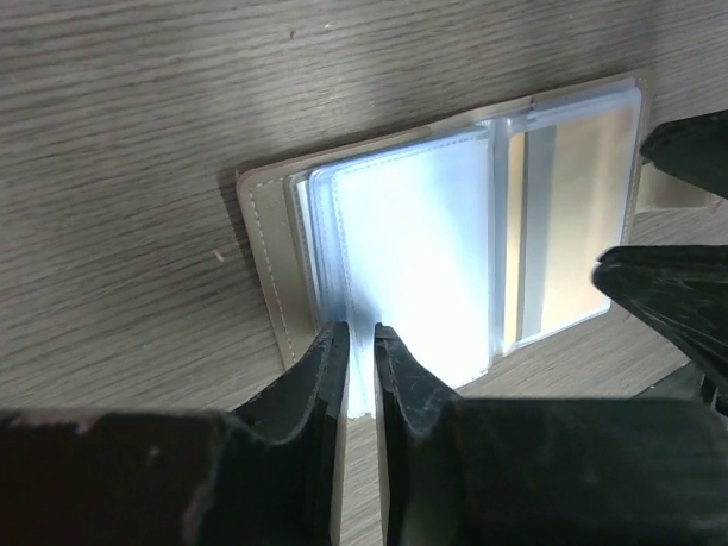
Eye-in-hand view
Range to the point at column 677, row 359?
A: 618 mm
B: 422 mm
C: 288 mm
C
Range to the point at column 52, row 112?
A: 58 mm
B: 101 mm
B
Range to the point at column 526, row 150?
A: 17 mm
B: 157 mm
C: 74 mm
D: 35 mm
B
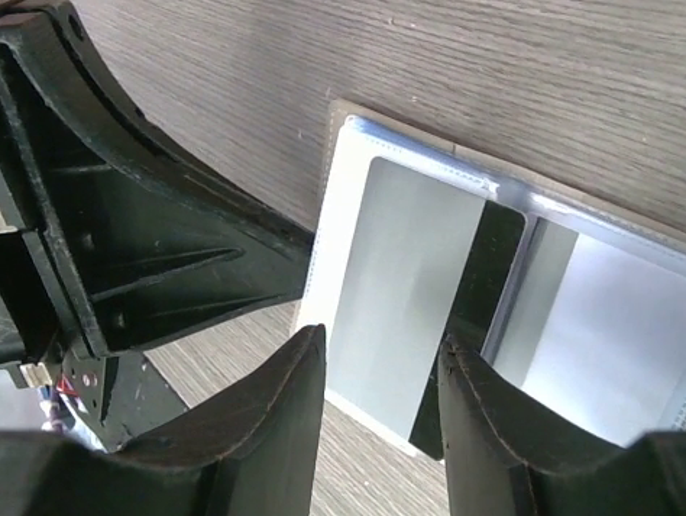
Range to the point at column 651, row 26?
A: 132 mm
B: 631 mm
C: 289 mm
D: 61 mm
A
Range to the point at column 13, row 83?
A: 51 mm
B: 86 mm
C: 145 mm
C
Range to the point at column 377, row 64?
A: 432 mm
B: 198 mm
B
